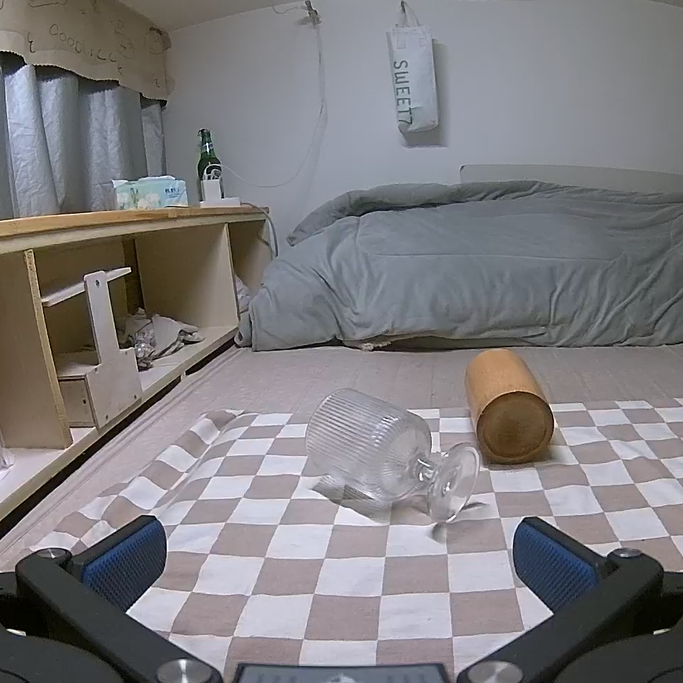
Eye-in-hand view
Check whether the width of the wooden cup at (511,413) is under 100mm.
yes
